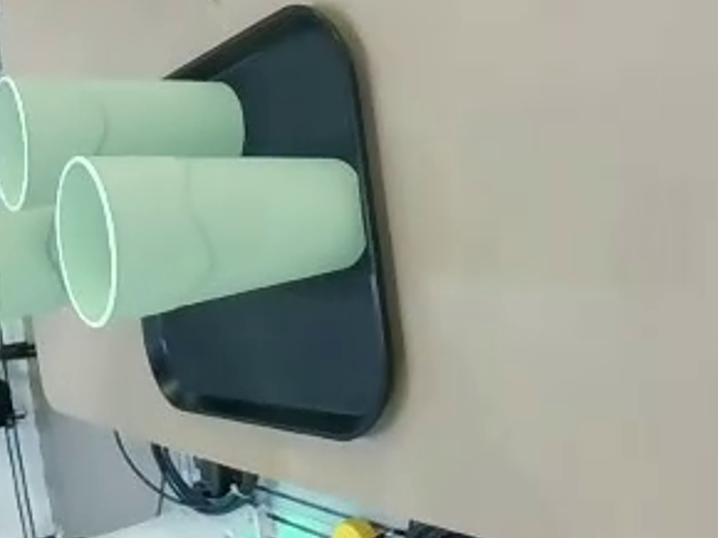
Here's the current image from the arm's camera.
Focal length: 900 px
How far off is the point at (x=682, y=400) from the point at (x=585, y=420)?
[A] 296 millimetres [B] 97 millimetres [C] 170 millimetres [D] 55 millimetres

[D]

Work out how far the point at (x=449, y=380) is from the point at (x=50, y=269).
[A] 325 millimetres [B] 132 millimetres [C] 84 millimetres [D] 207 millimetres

[A]

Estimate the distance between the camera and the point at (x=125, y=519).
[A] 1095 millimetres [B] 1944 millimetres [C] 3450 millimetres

[C]

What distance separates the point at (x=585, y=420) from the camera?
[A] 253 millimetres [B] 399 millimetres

[B]

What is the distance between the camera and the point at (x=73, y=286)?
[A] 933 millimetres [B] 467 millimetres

[B]

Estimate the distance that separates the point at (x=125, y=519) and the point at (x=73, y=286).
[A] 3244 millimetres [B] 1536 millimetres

[A]

